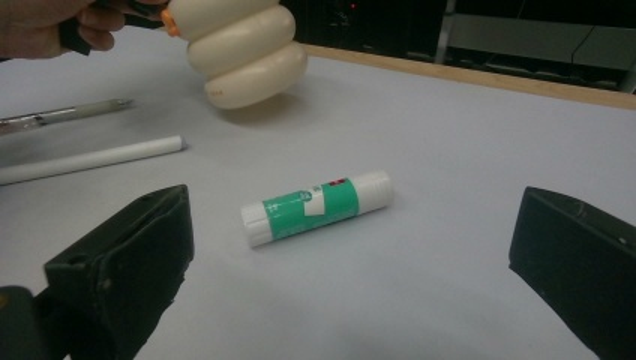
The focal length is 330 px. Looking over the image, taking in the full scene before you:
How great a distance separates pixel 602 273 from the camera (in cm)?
6.3

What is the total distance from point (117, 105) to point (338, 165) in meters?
0.250

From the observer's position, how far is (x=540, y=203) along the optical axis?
7.6 centimetres

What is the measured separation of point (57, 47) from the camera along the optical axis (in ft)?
0.863

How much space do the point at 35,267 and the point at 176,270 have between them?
0.596 feet

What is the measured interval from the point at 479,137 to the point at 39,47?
0.368 meters

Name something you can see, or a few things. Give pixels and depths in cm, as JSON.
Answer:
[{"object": "pot", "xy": [245, 57], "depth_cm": 26.1}, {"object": "white rod", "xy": [90, 161], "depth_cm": 26.2}, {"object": "glue stick", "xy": [317, 206], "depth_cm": 19.5}, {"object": "pen", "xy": [68, 114], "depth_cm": 32.7}]

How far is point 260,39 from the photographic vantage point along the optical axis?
0.256 m

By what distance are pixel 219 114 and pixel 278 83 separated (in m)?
0.085

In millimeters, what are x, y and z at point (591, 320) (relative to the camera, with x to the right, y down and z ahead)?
(56, 28, 66)

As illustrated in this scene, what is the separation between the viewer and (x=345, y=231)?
207mm

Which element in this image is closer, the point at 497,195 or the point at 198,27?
the point at 497,195

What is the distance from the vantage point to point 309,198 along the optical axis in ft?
0.641

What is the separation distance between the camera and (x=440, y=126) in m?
0.300

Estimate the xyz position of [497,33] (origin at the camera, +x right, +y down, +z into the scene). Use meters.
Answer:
(0.844, -0.688, 1.509)

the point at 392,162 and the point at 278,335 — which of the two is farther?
the point at 392,162

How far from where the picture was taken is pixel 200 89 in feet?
1.237

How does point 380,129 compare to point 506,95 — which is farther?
point 506,95
